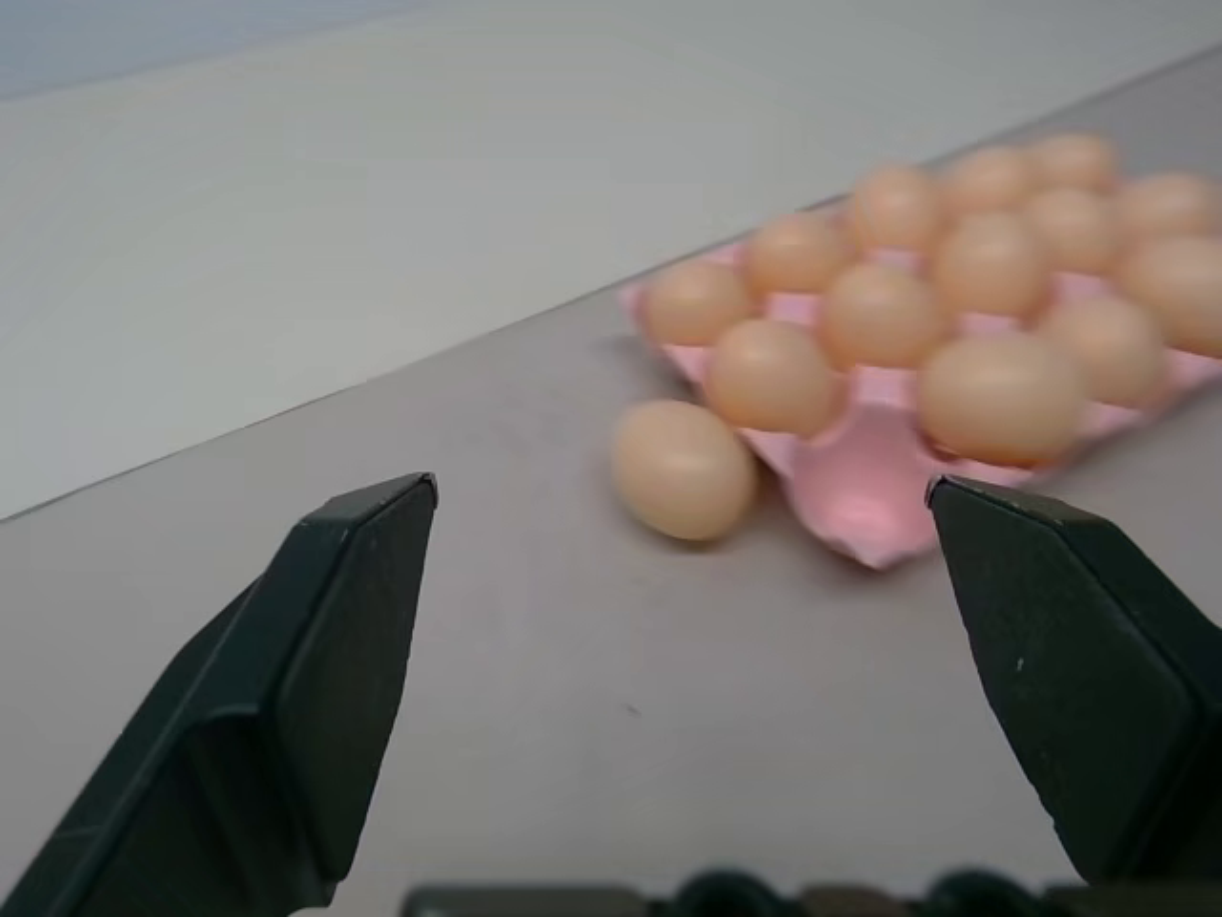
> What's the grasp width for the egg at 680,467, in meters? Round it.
0.04 meters
